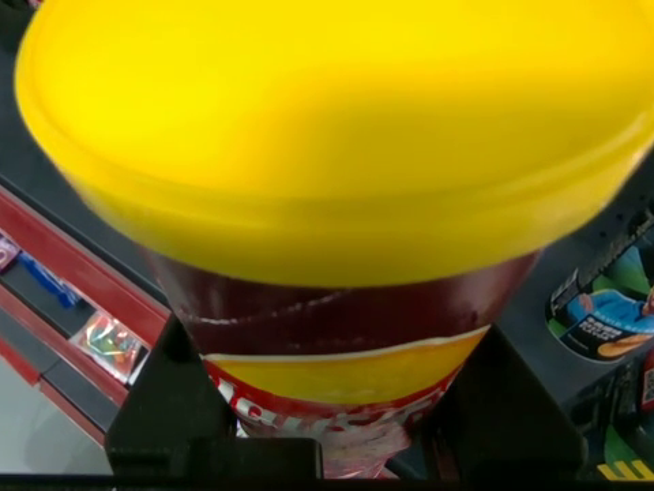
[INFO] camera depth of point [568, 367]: 0.35m
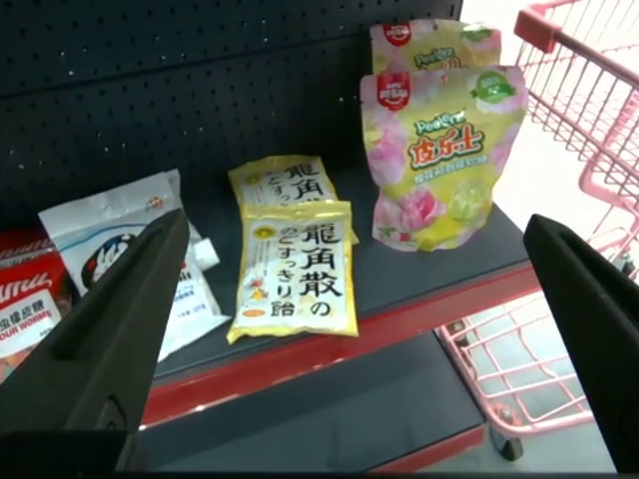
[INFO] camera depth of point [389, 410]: 0.77m
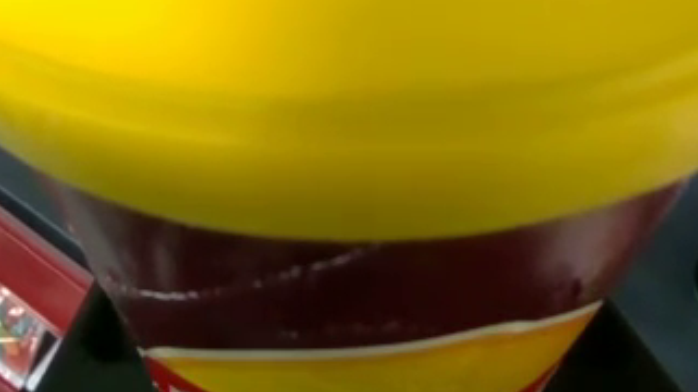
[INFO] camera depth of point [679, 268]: 0.38m
